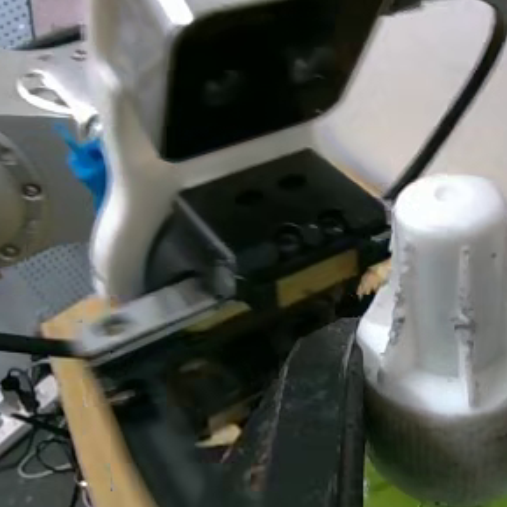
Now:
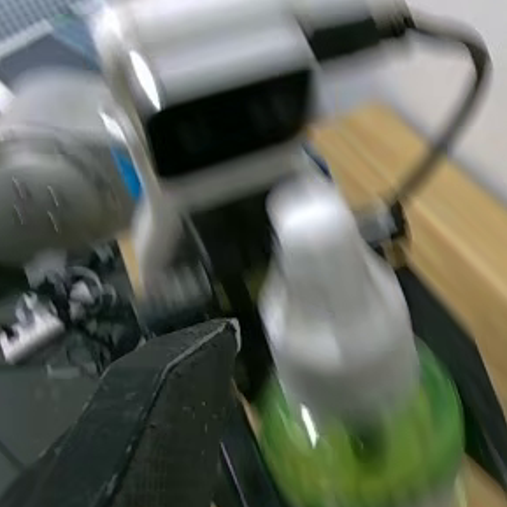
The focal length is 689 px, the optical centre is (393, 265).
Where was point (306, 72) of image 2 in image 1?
moved
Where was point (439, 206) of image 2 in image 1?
hidden
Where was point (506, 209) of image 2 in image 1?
hidden
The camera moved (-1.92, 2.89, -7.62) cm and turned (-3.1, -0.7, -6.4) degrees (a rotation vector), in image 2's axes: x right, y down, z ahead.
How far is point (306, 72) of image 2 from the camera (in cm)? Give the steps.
Same point in image 1: it moved, so can't triangulate
Depth by eye ≈ 16.4 cm
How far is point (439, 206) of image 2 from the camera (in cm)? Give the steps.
Same point in image 1: hidden, so can't triangulate
Depth by eye ≈ 58.0 cm
